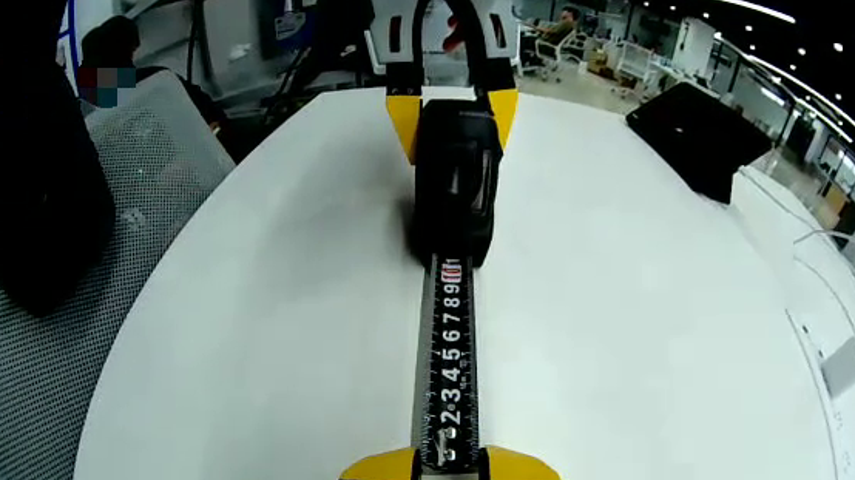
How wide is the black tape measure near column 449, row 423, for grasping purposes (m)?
0.021
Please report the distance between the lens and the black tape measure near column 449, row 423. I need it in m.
0.125
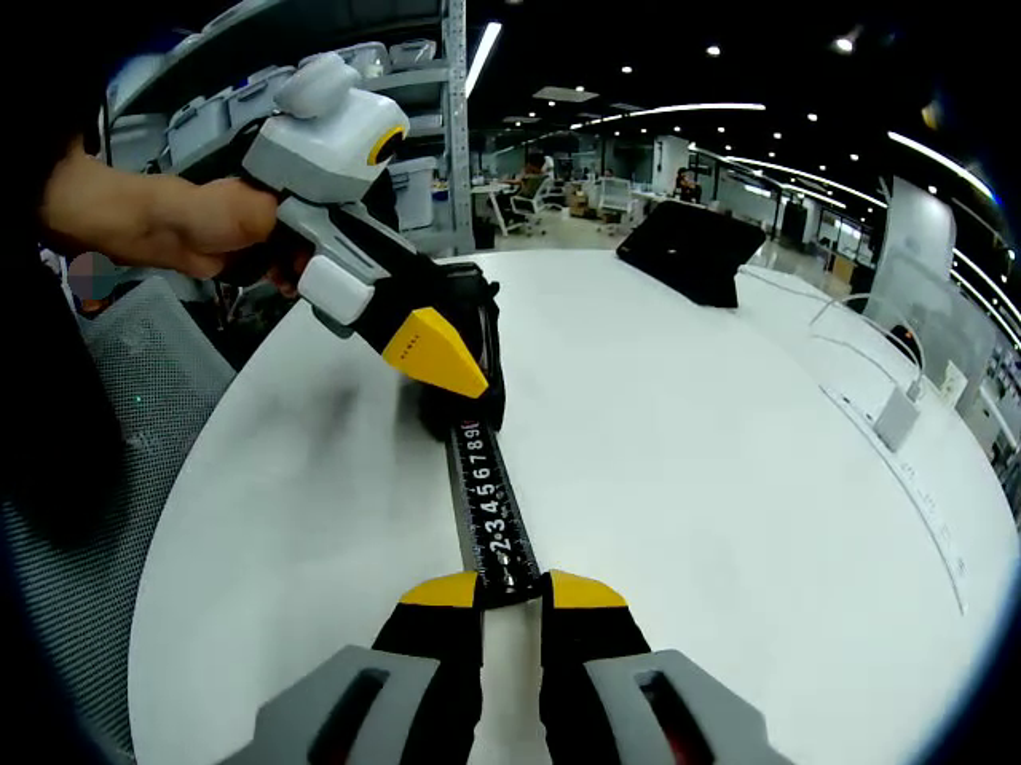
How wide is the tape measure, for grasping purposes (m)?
0.024
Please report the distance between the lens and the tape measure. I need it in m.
0.123
